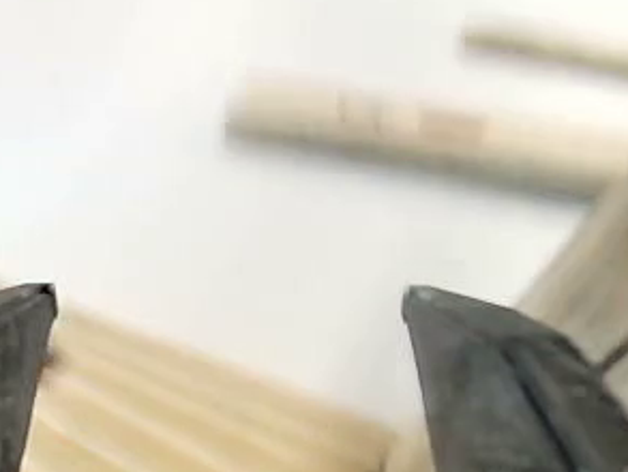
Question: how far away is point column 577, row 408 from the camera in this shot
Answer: Approximately 6.6cm

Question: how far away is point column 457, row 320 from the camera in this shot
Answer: Approximately 8.6cm

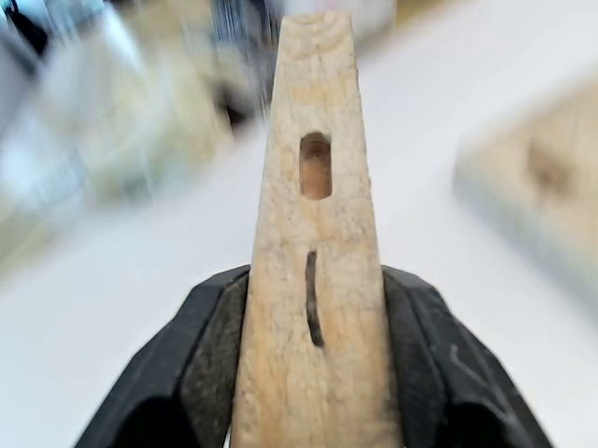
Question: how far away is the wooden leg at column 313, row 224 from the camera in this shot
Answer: Approximately 9.0cm

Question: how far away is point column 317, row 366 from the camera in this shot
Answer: Approximately 7.2cm

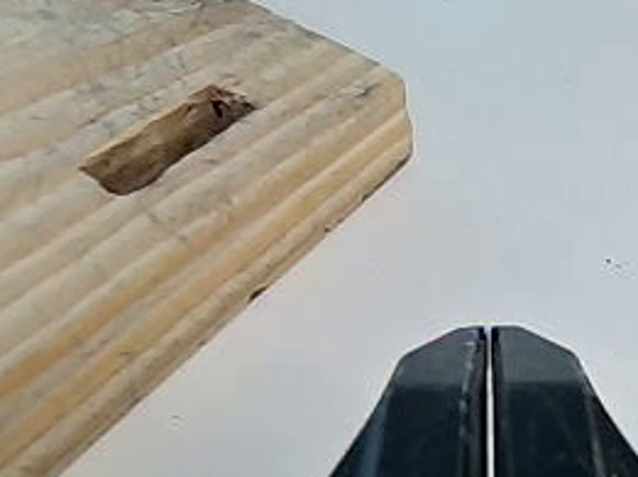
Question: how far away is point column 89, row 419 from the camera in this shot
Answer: Approximately 14.6cm

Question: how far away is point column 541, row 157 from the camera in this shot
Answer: Approximately 20.4cm

